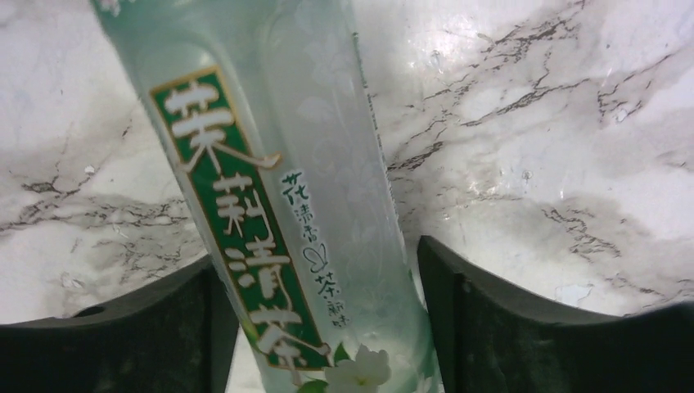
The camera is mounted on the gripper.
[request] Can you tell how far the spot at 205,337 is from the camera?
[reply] 10.0cm
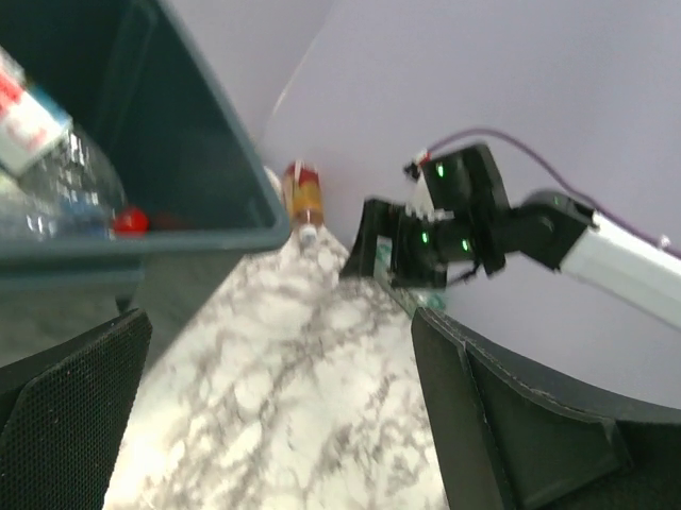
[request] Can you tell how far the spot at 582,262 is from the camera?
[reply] 45.1cm
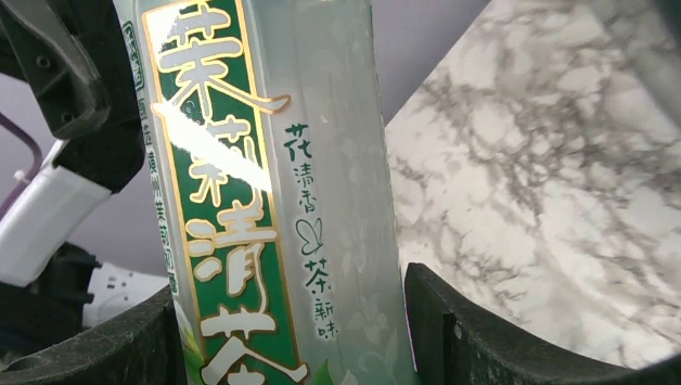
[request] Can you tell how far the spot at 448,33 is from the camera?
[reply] 84.4cm
